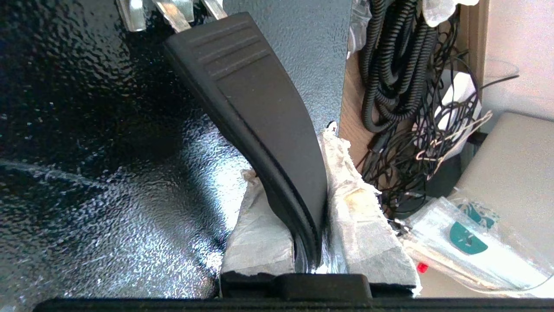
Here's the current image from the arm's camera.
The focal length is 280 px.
measured depth of the spot at pixel (446,248) (inches) = 26.5
measured depth of the spot at pixel (478,135) (inches) = 38.0
measured depth of the spot at pixel (536,285) (inches) = 24.5
est. distance the spot at pixel (446,248) to the spot at pixel (536,285) (inches) = 7.4
